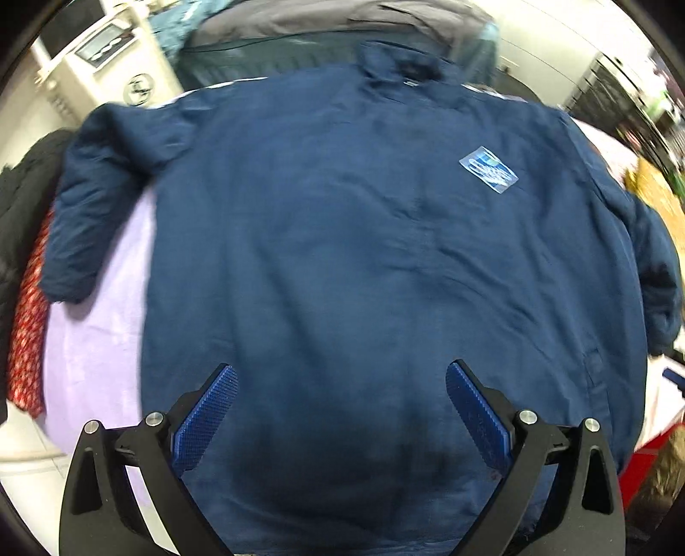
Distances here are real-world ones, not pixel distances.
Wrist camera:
Can you measure the spot at pixel 378,121 to the spot at pixel 440,478? Roughly is fine.

About 339 millimeters.

I want to know how far the spot at pixel 128,278 is from the spot at pixel 165,199. Roughly is fine.

About 121 millimeters.

Please tell me the depth of the spot at pixel 440,478 as seen from the camera. Roughly is fine.

About 138 millimeters.

